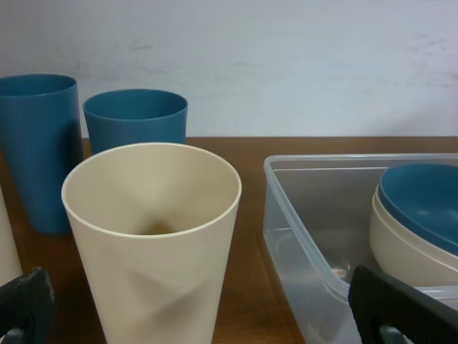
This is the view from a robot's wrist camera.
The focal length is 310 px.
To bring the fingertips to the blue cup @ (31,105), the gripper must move sixteen centimetres to the left, zero centimetres up and twenty-one centimetres forward.
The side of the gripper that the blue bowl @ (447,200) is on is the right.
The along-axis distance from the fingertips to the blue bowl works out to twenty-four centimetres.
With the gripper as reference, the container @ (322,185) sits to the right.
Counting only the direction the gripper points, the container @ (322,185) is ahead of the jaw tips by twenty-four centimetres.
